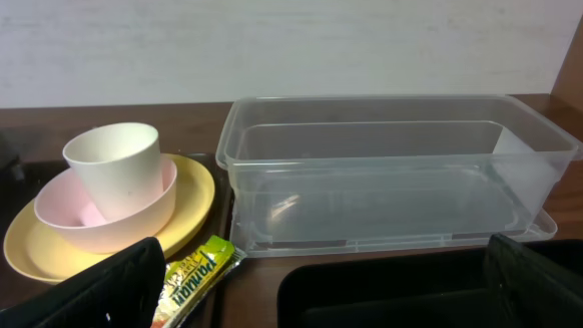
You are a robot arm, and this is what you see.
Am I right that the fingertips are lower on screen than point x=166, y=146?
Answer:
yes
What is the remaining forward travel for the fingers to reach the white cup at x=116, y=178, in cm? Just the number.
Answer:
17.4
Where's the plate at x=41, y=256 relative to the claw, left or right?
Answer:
left
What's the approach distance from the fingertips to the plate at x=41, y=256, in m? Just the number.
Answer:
0.146
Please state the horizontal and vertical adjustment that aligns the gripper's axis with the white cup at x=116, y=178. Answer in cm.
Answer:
left: 17.8 / down: 7.3
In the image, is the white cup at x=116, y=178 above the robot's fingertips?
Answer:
yes
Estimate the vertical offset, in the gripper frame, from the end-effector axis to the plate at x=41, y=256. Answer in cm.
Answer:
down: 13.7
